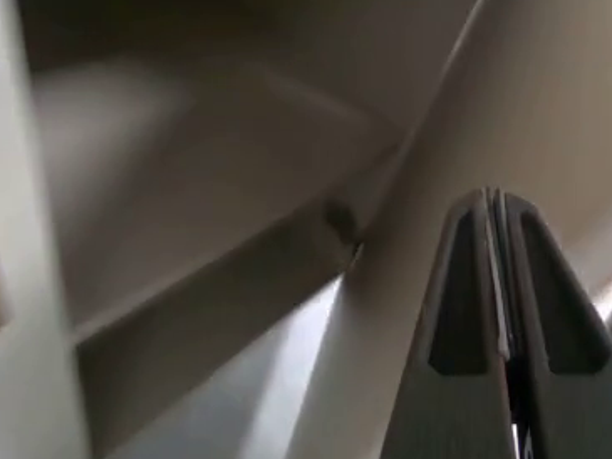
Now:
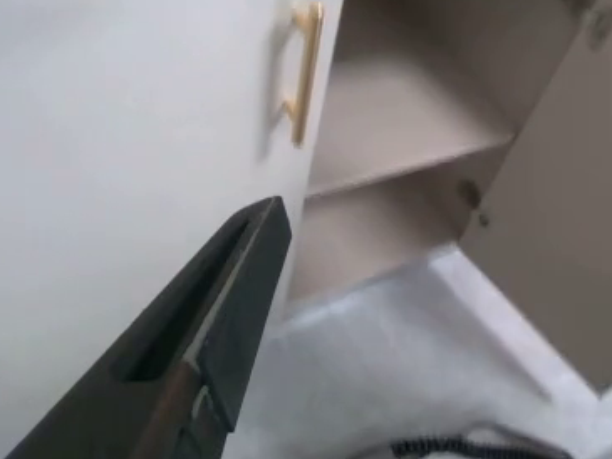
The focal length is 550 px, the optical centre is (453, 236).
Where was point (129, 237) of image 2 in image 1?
out of view
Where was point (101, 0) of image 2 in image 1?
out of view
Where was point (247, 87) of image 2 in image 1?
out of view
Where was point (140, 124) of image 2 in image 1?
out of view
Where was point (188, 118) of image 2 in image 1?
out of view
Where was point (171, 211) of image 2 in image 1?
out of view
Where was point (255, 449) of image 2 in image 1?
out of view
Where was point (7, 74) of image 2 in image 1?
out of view
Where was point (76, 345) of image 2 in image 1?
out of view
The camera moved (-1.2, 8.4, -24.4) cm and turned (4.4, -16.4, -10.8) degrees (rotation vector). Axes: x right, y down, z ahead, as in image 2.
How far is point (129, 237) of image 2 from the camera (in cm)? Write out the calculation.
Match in image 1: out of view, so can't triangulate
Depth by eye ≈ 50.6 cm
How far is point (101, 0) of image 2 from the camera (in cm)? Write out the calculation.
Match in image 1: out of view, so can't triangulate
Depth by eye ≈ 32.3 cm
